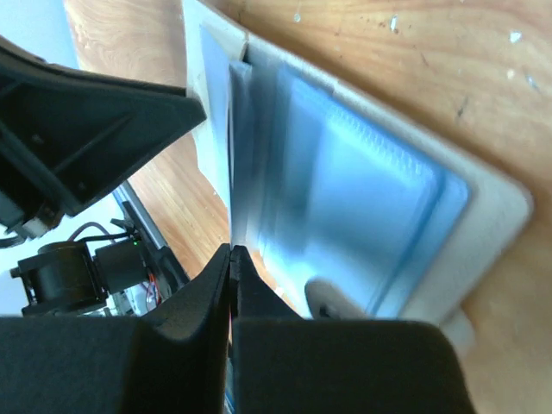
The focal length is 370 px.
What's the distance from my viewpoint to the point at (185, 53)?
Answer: 20.8cm
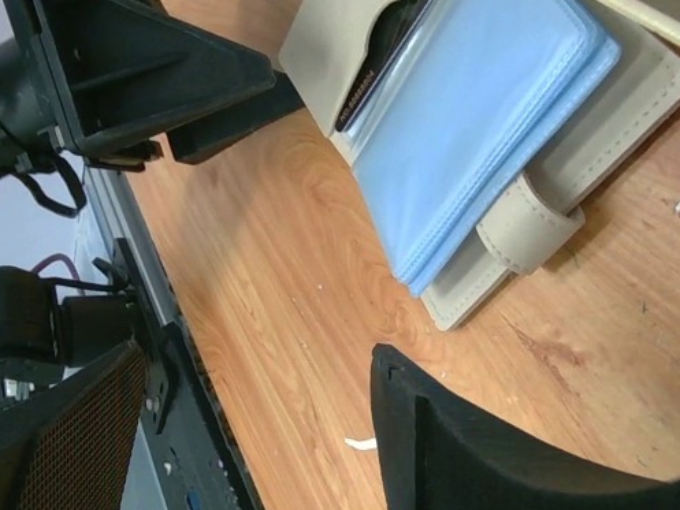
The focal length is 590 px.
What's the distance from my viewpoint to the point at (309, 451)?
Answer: 28.4cm
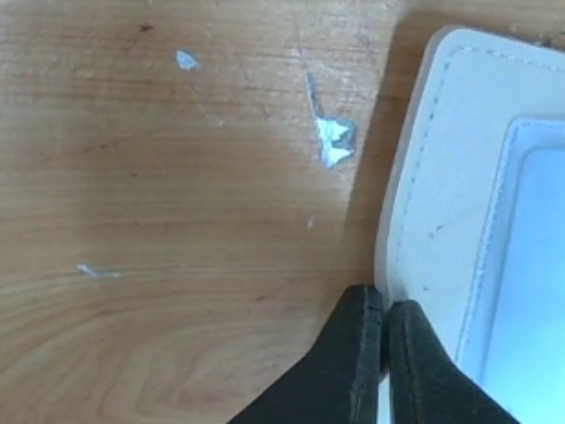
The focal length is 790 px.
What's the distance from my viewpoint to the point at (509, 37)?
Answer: 13.9cm
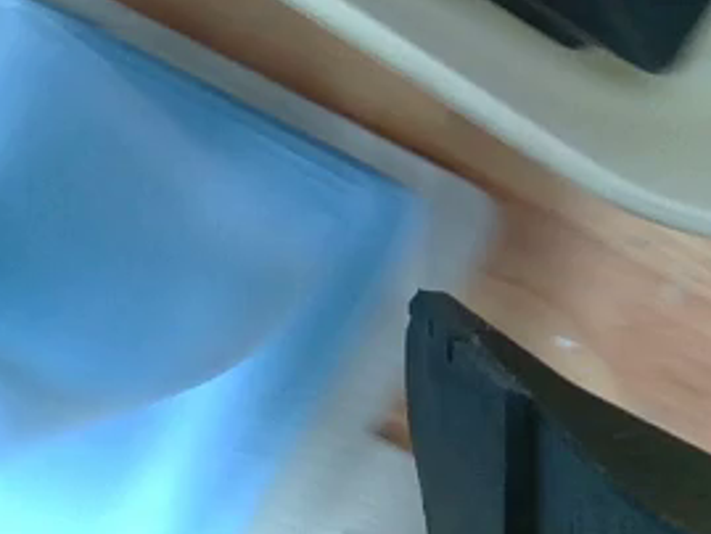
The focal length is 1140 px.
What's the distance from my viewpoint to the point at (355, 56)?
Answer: 15.2cm
